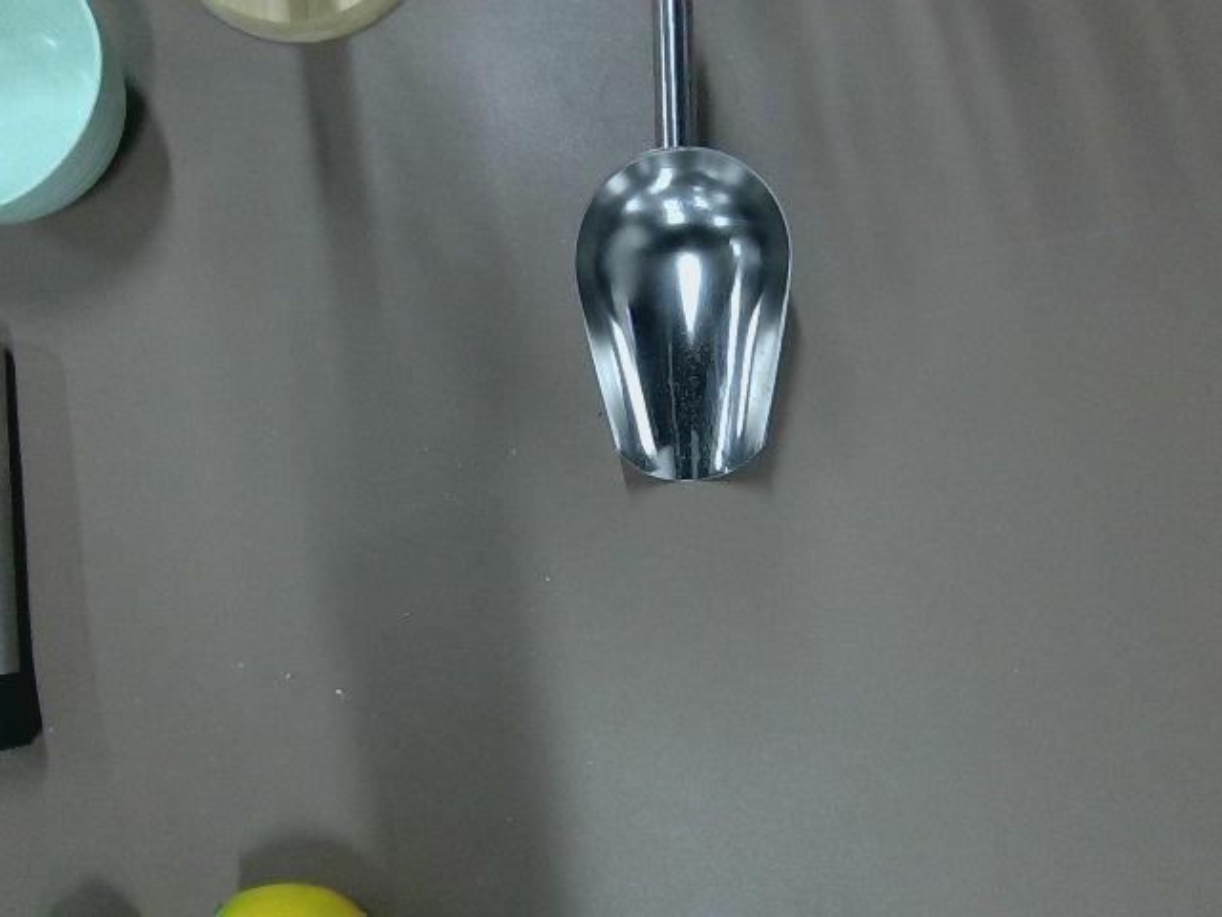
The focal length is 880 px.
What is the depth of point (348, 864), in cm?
41.6
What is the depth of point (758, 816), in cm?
40.4
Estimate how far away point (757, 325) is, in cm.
39.6
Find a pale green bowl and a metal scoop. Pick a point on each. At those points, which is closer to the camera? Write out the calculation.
Pale green bowl: pixel (62, 85), depth ≈ 46.2 cm
Metal scoop: pixel (684, 234), depth ≈ 39.5 cm
Compare the depths: 39.5 < 46.2
Closer: metal scoop
